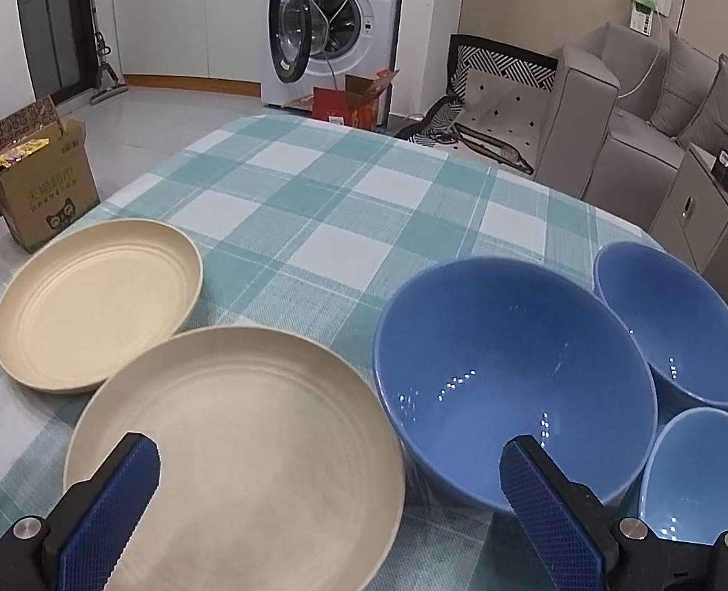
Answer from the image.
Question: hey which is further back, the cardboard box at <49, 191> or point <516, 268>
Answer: The cardboard box at <49, 191>.

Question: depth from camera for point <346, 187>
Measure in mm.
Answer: ~485 mm.

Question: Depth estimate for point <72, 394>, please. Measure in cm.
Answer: ~25.4 cm.

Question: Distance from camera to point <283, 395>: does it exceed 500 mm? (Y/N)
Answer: N.

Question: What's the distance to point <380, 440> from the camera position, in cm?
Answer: ~23.4 cm.

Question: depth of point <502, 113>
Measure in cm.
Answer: ~197.3 cm.

